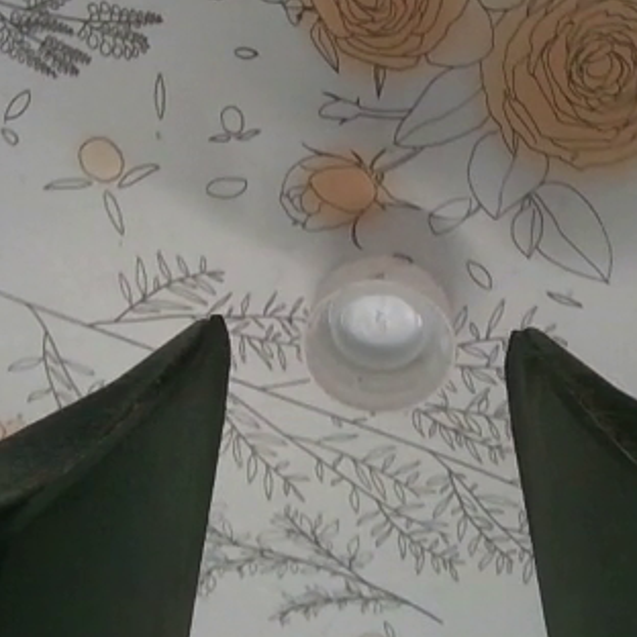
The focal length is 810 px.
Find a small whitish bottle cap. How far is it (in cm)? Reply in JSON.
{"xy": [378, 341], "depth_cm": 17.4}
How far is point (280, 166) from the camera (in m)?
0.160
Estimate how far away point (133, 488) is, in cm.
9.1
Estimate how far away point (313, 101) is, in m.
0.155
